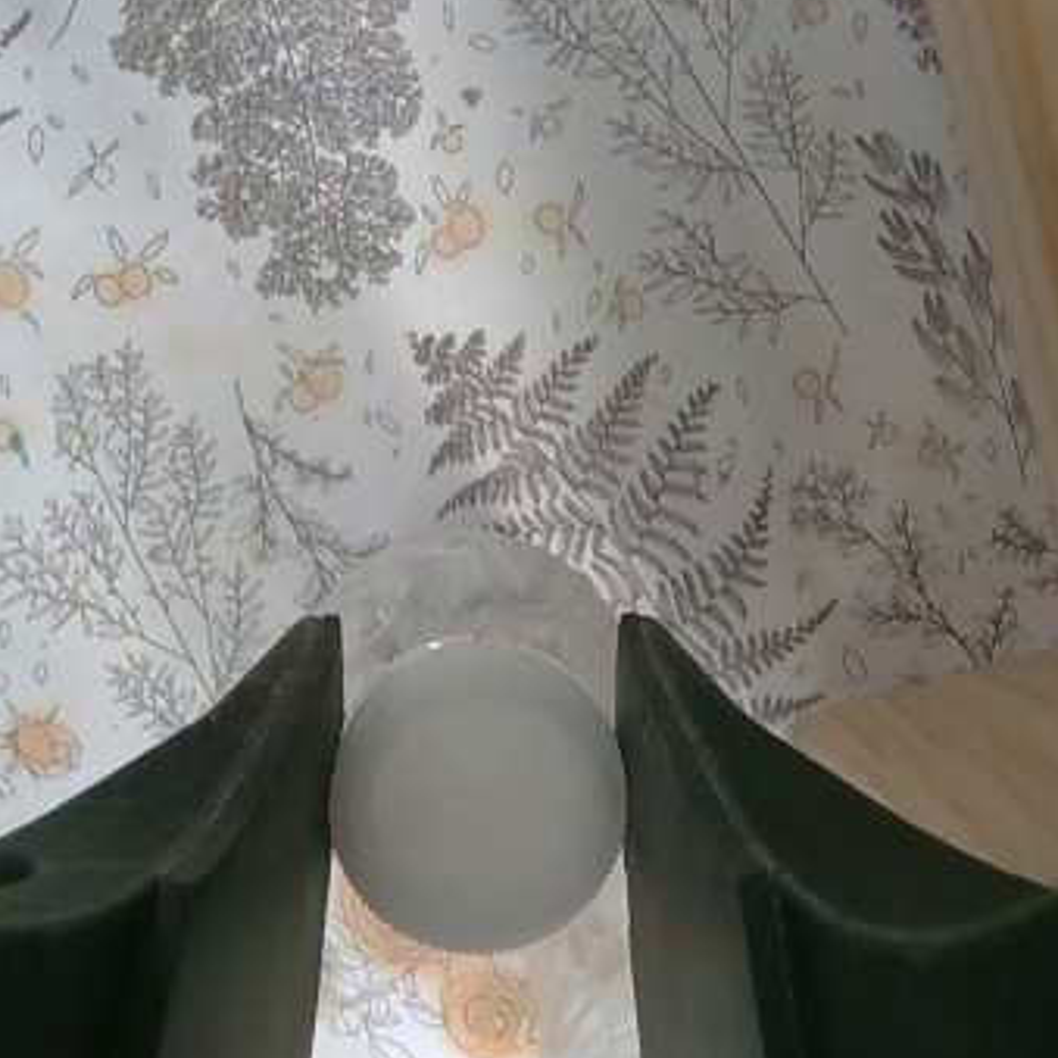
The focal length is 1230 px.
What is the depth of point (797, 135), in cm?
35.3
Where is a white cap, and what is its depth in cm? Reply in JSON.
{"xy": [475, 809], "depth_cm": 13.4}
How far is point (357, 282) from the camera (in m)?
0.35
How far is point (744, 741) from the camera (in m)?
0.10
